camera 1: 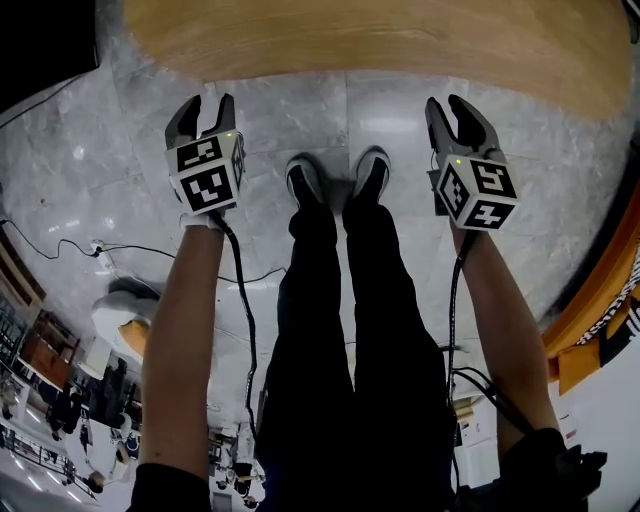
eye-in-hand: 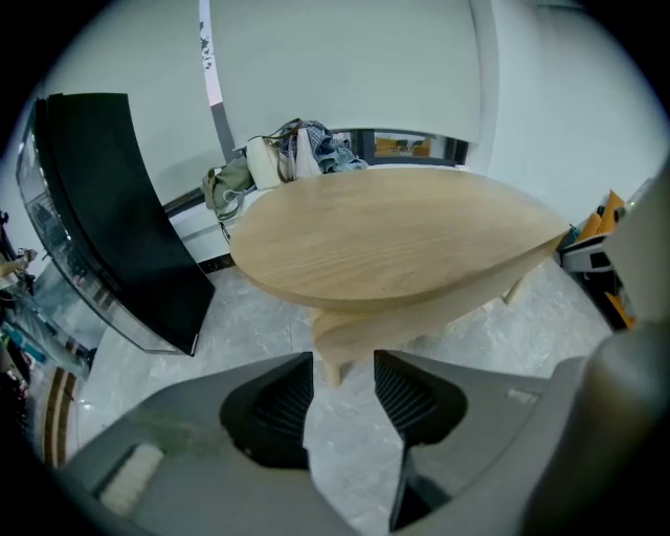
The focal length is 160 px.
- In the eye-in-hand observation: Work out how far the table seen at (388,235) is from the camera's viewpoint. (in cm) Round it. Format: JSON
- {"value_cm": 16}
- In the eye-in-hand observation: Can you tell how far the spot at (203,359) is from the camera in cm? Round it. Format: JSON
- {"value_cm": 46}
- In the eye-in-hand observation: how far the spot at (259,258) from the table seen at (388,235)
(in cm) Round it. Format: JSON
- {"value_cm": 13}
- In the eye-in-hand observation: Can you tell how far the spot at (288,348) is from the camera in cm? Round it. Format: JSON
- {"value_cm": 51}
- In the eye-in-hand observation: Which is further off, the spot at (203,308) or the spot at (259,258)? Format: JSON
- {"value": "spot at (203,308)"}
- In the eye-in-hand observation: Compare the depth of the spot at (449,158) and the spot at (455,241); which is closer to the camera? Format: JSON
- {"value": "spot at (455,241)"}
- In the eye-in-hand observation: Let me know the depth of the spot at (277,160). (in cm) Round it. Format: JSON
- {"value_cm": 61}
